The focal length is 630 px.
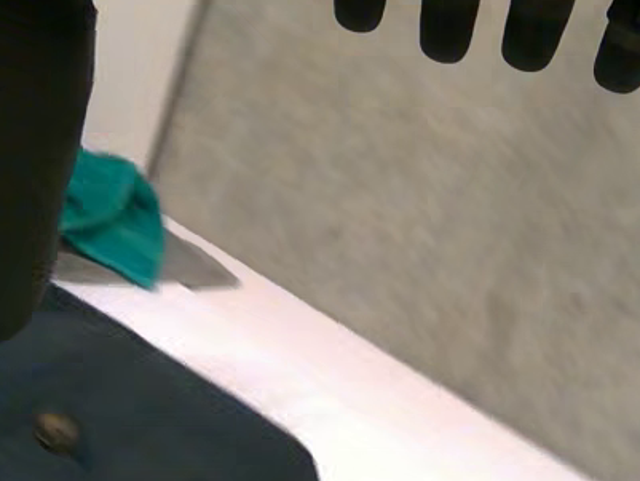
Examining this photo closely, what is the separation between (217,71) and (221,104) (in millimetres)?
50

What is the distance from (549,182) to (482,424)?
25.8 centimetres

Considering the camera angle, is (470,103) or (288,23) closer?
(470,103)

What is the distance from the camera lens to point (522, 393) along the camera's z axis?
25.54 inches

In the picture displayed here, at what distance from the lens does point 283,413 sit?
49.9cm

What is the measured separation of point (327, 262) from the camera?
804 mm

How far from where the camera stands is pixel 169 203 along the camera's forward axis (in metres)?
0.984

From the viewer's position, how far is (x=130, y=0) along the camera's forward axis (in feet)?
2.849

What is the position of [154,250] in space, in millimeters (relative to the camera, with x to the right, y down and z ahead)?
(-183, 11, 698)

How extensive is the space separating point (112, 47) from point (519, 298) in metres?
0.628

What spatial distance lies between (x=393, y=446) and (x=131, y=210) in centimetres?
39.6

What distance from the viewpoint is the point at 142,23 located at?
894 millimetres

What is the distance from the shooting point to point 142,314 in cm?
58.6

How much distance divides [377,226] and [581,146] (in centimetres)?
24.7

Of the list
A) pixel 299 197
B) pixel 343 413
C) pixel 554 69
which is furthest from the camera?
pixel 299 197

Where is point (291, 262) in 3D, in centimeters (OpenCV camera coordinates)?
(-3.8, 3.0, 83.9)

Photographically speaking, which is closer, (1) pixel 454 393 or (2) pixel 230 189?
(1) pixel 454 393

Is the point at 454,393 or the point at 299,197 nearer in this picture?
the point at 454,393

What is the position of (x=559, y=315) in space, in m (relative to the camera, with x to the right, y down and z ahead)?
(0.244, 0.077, 0.633)

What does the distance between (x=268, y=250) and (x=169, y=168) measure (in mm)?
239

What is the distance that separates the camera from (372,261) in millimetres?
765

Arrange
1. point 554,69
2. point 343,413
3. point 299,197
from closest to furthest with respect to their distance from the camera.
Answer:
point 343,413 → point 554,69 → point 299,197

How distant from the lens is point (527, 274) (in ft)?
2.146
